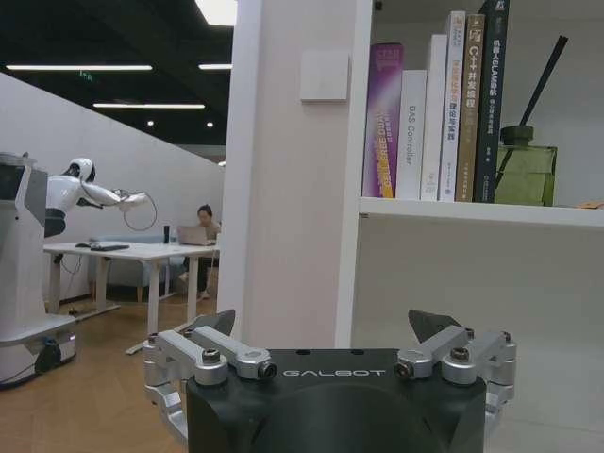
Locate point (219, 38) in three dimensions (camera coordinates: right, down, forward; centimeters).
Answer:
(-117.3, -279.2, 536.8)

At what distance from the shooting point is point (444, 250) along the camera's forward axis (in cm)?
63.1

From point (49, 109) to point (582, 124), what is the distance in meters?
4.162

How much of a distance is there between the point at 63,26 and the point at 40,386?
16.735 ft

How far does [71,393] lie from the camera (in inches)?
79.92

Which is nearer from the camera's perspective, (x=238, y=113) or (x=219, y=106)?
(x=238, y=113)

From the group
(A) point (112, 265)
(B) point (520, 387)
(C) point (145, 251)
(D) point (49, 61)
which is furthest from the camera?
(D) point (49, 61)

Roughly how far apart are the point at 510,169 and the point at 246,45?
0.497m

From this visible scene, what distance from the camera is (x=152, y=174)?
4924mm

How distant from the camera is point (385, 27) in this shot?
0.646 m

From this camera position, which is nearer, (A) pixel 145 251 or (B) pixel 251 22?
(B) pixel 251 22

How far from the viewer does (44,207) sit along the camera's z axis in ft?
7.193

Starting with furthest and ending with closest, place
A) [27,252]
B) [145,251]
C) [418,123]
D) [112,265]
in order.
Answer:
[112,265], [145,251], [27,252], [418,123]

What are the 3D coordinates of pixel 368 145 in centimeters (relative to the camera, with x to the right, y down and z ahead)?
(8.7, -10.9, 47.7)

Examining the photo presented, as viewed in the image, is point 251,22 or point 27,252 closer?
point 251,22

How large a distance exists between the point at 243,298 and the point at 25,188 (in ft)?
6.588

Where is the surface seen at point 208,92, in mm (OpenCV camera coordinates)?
(-1457, -2178, 5862)

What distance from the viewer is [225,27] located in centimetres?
512.9

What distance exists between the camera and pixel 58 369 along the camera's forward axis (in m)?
2.305

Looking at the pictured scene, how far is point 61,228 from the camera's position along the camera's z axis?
7.673 feet

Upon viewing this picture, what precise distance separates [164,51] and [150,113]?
1260 millimetres

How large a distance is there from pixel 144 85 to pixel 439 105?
6.562 meters

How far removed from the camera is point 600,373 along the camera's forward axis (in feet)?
1.950
